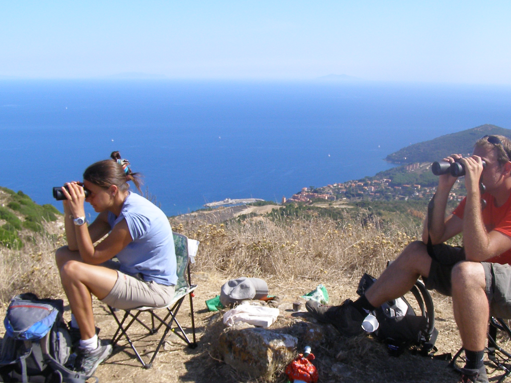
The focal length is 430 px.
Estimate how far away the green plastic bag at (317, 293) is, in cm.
394.1
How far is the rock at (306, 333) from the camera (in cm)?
298.4
